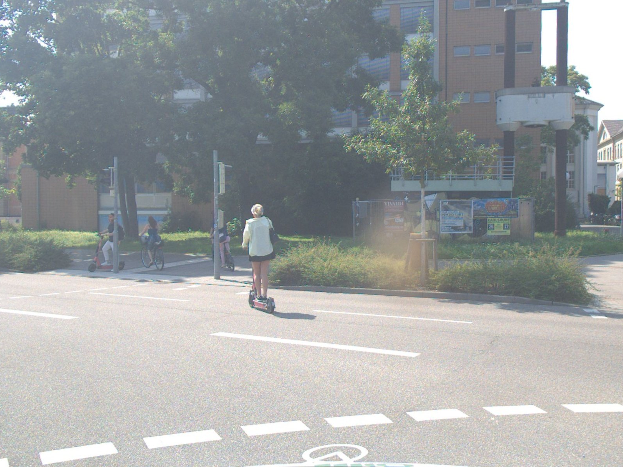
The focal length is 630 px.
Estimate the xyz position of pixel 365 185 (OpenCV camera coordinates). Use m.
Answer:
(2.86, -2.44, 33.14)

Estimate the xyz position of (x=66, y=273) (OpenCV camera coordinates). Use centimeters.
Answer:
(-790, 124, 2055)

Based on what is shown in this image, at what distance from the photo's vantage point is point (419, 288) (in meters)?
14.5

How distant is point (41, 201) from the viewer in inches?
1838

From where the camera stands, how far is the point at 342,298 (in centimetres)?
1393

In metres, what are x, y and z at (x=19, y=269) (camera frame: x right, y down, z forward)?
(-9.78, 1.17, 21.38)

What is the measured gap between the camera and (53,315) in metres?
11.1

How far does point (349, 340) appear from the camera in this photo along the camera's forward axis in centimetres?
863

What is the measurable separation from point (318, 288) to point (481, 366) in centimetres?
850

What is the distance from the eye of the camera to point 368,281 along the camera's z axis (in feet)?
49.2

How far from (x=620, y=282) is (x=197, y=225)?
31.7 metres

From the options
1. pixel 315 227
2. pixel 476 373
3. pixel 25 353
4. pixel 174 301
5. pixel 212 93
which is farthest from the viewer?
pixel 315 227

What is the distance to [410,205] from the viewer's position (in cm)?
2528

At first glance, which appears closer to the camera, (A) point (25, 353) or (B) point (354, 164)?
(A) point (25, 353)

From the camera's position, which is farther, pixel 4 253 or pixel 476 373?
pixel 4 253

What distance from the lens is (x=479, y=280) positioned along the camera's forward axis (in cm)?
1373

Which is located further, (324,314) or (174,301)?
(174,301)

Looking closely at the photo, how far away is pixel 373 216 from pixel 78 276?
1781 cm

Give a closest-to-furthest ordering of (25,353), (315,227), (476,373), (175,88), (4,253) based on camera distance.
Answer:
(476,373)
(25,353)
(4,253)
(175,88)
(315,227)

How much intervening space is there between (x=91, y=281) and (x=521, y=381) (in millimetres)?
14395

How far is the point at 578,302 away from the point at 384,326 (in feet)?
16.3

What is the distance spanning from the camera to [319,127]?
87.8 ft

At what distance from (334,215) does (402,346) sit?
25052mm
